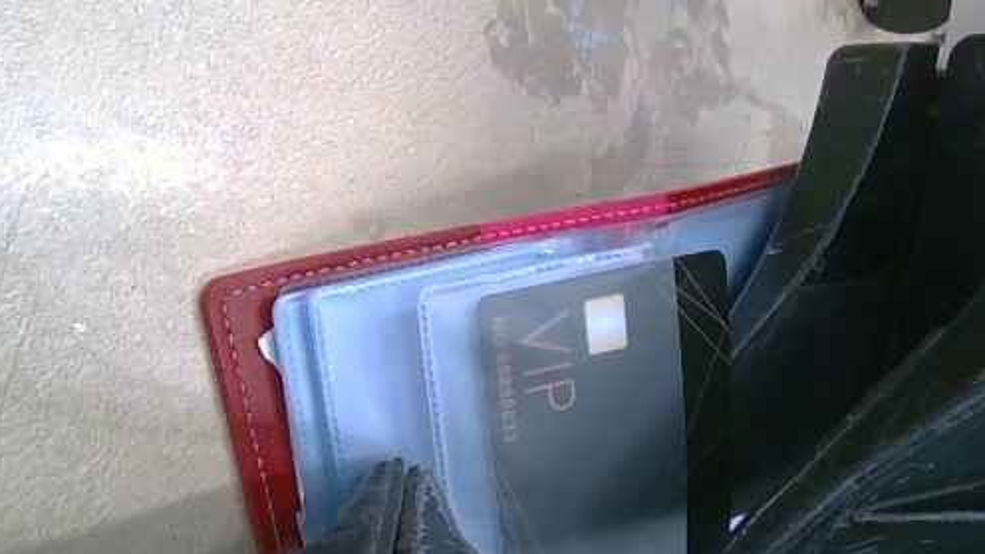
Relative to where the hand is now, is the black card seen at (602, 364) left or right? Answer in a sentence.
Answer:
Relative to the end effector, the black card seen at (602, 364) falls on the right.
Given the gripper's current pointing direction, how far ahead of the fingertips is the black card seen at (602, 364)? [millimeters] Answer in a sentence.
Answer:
The along-axis distance from the fingertips to the black card seen at (602, 364) works out to 20 millimeters.
